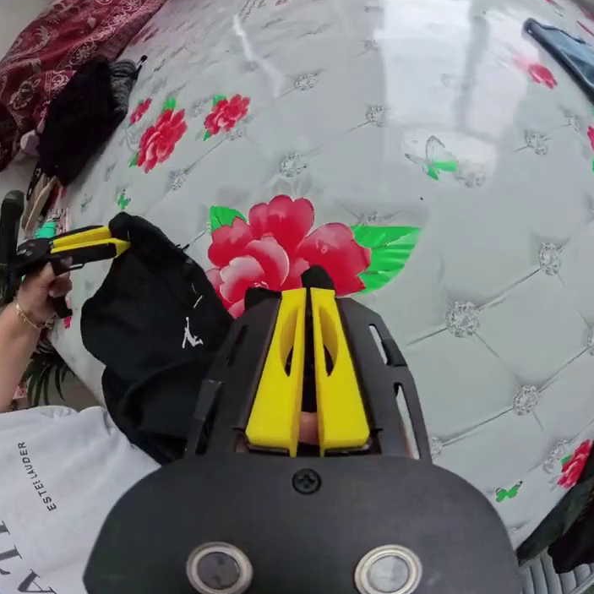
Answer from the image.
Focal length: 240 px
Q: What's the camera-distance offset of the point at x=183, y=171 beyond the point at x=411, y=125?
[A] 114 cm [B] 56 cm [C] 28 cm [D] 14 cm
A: [D]
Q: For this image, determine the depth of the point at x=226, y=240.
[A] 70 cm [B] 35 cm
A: [B]
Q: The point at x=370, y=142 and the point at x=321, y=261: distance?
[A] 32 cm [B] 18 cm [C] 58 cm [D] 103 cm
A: [B]
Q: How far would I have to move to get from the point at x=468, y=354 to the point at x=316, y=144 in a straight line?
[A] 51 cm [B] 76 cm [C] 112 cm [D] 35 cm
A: [D]
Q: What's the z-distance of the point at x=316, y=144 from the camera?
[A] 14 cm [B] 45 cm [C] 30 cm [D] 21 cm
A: [C]
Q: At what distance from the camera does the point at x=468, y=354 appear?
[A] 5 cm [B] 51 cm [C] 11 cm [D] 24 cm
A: [D]
